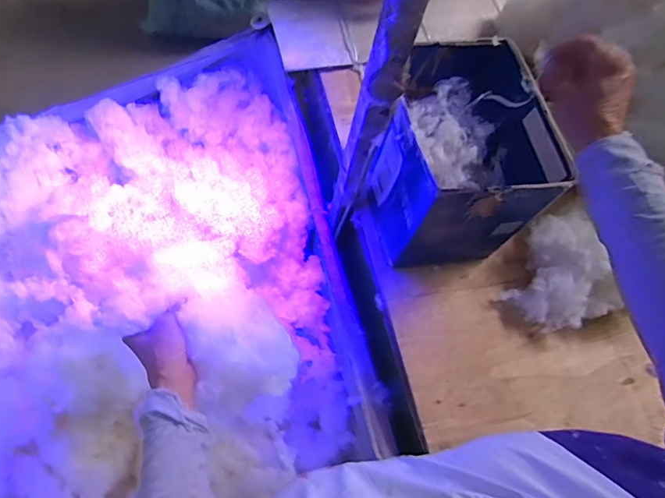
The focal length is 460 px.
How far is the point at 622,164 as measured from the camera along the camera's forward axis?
0.46 metres

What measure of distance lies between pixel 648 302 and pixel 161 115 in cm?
94.4

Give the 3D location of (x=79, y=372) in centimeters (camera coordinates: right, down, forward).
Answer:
(-41.3, 20.2, 69.4)

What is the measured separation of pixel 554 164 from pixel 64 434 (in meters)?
0.85

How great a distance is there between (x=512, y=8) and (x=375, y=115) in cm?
59.1

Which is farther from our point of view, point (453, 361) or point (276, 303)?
point (276, 303)

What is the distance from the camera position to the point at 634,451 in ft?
1.00

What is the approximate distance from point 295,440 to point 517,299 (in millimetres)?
414

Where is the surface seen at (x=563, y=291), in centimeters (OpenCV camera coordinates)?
(31.5, 5.8, 70.0)

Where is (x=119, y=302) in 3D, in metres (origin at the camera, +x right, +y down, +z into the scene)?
(-0.228, 0.057, 0.460)

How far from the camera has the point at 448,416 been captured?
65.3cm

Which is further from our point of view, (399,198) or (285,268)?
(285,268)

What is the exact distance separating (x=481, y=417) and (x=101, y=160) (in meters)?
0.85

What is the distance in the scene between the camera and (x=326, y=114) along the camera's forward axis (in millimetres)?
879

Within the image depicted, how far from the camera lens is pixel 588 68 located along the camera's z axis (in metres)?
0.48

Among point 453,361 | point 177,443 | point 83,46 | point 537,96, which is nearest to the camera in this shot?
point 177,443

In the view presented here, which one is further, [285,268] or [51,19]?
[51,19]

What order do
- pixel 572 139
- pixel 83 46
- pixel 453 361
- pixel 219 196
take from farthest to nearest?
pixel 83 46 > pixel 219 196 > pixel 453 361 > pixel 572 139

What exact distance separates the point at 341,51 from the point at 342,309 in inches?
19.99

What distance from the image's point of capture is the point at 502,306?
0.73 meters

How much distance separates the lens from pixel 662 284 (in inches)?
17.08

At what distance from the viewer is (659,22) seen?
0.71 m

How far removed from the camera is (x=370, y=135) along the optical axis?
59.3cm
